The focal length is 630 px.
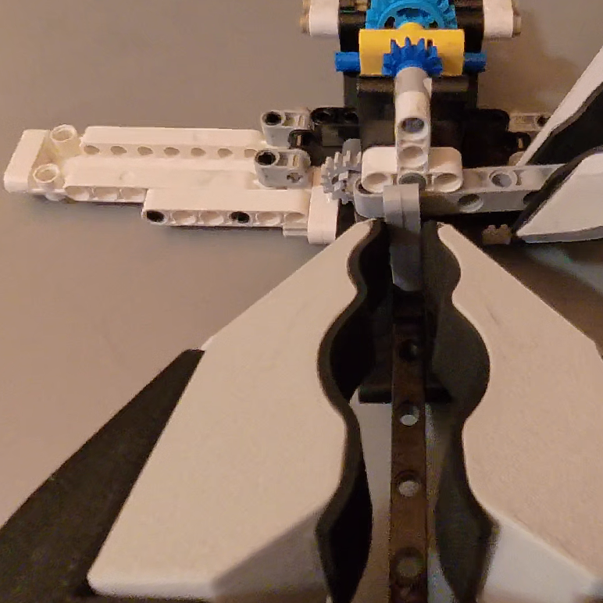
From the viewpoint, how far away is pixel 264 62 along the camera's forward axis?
0.220m

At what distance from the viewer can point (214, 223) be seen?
19.0 centimetres

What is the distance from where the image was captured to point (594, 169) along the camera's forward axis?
12.8 cm

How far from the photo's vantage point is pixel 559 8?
0.699 ft

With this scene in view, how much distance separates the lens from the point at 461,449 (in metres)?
0.077

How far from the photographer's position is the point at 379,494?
158 millimetres

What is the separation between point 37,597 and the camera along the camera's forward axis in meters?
0.069

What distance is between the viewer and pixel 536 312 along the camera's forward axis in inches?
3.88

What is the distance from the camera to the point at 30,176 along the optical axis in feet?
0.649
